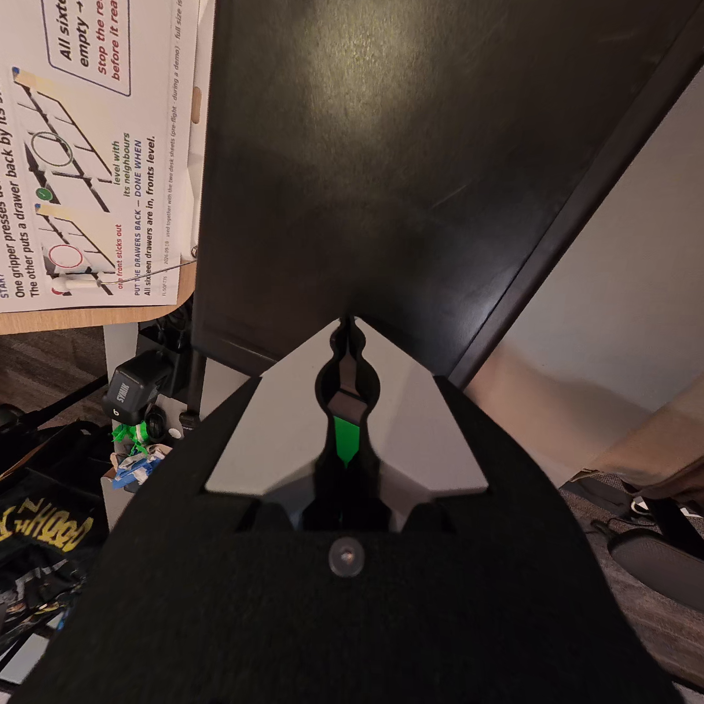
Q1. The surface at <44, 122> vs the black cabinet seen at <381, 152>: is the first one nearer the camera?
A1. nope

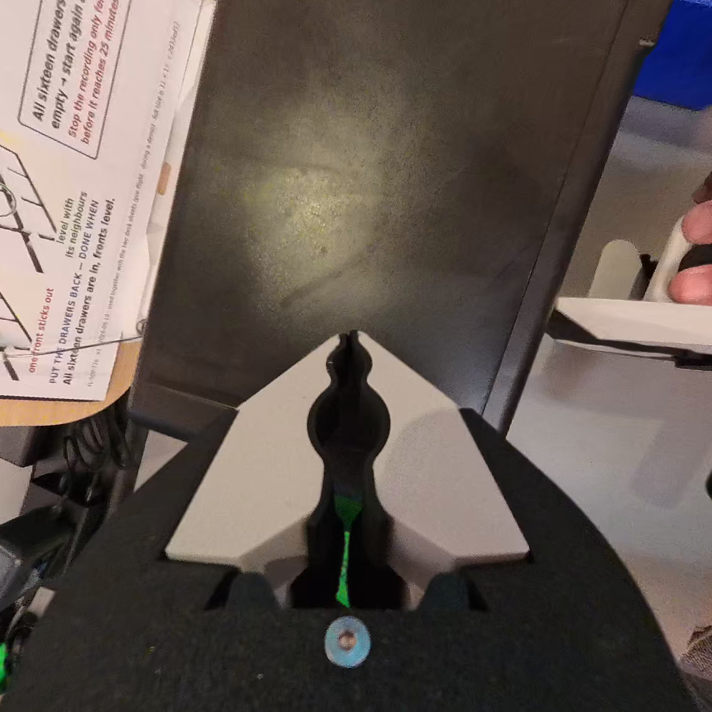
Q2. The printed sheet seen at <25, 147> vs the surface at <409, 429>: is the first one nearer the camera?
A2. nope

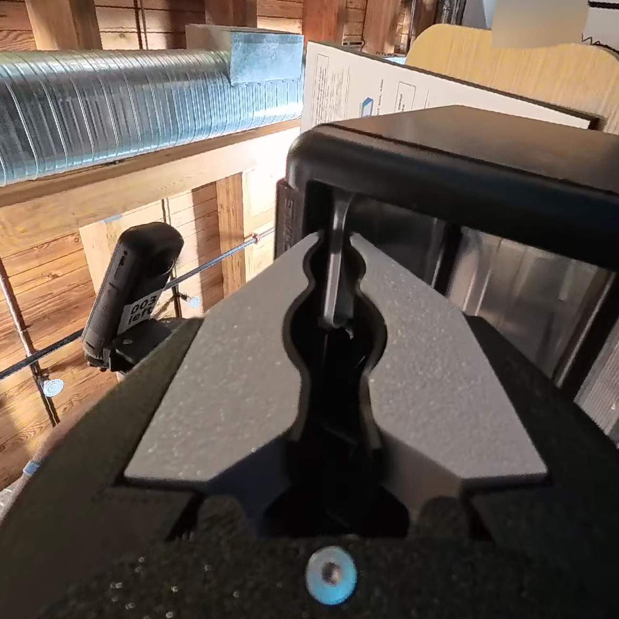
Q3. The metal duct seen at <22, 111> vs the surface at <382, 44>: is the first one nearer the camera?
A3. yep

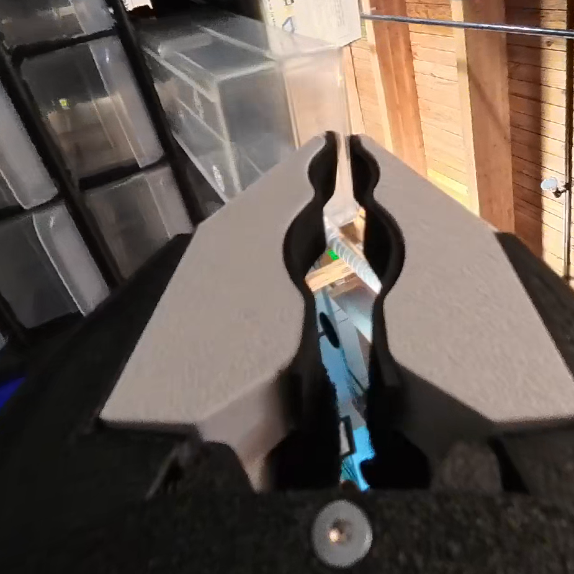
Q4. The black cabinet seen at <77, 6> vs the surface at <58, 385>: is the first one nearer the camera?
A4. nope

